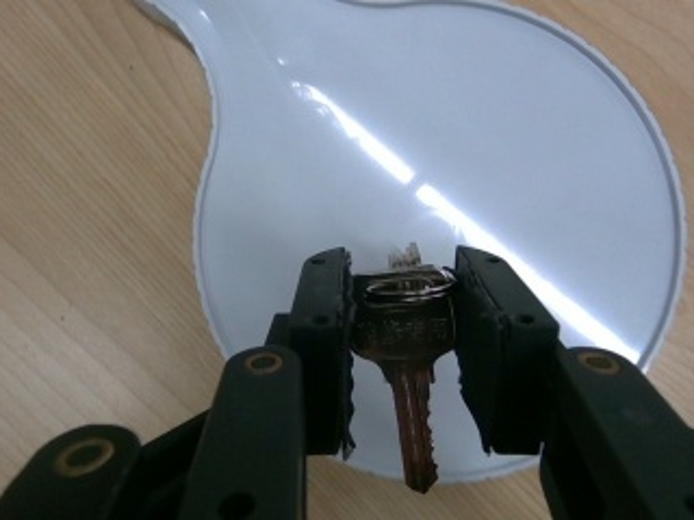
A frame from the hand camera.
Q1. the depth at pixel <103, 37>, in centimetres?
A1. Around 18.6 centimetres

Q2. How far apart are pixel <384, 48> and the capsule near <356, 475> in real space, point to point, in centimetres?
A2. There isn't a capsule in this view.

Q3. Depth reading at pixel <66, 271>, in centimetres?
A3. Around 18.6 centimetres

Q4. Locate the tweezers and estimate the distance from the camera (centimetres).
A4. I can't spot any tweezers.

